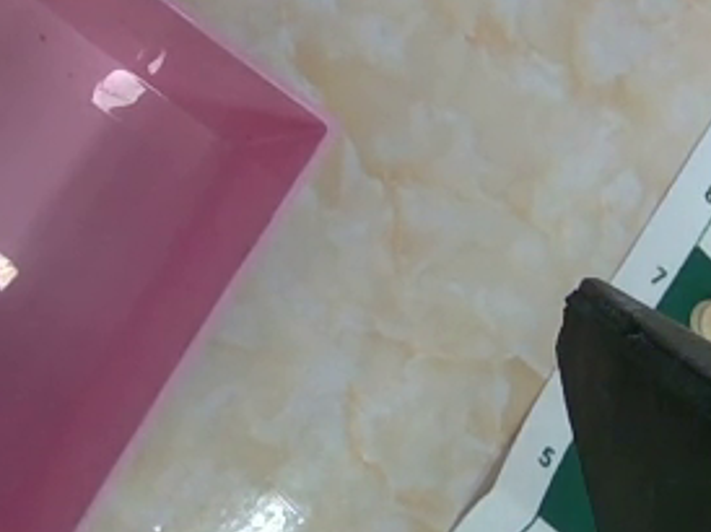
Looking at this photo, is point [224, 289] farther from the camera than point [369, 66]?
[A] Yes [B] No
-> B
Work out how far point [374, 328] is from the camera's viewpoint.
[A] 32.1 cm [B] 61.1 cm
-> A
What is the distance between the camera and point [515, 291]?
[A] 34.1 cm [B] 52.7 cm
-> A
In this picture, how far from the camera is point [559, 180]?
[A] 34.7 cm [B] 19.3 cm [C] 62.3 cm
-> A
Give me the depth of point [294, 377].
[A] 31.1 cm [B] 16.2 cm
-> A
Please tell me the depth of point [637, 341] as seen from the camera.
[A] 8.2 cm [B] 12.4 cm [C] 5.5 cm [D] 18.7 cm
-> B
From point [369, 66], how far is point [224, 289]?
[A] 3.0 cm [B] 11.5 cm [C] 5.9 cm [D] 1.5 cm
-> B
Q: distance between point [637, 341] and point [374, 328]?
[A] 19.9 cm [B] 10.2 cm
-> A
